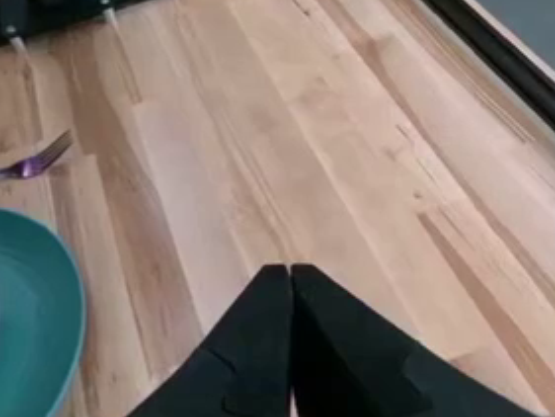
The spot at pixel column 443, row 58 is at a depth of 61.0 centimetres.
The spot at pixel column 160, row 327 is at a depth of 45.1 centimetres.
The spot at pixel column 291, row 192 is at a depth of 52.0 centimetres.
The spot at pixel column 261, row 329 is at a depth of 8.0 centimetres.
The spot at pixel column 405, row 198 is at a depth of 50.5 centimetres.
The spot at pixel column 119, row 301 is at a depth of 46.8 centimetres.
